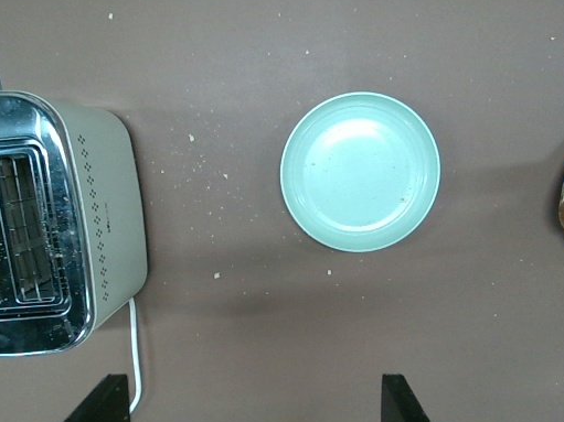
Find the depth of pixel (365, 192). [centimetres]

about 55.3 cm

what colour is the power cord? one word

white

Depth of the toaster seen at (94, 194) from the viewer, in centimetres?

about 41.8 cm

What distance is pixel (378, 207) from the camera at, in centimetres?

about 55.5 cm

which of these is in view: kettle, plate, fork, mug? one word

plate

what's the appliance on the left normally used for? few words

toasting bread

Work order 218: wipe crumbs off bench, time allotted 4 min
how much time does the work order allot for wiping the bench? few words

4 min

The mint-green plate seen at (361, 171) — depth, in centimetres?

about 54.9 cm

